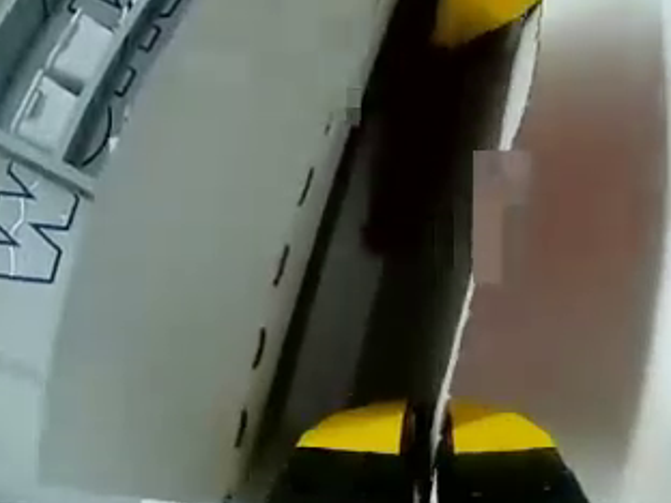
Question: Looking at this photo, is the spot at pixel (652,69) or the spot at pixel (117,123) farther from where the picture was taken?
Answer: The spot at pixel (117,123)

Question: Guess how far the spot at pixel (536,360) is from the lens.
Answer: Around 156 millimeters

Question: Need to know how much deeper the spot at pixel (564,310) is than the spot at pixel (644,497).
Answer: Around 50 millimeters

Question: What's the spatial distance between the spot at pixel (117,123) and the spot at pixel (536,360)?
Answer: Around 2503 millimeters

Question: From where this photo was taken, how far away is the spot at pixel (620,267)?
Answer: Around 136 millimeters

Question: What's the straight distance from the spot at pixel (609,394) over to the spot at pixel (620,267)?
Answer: Around 45 millimeters

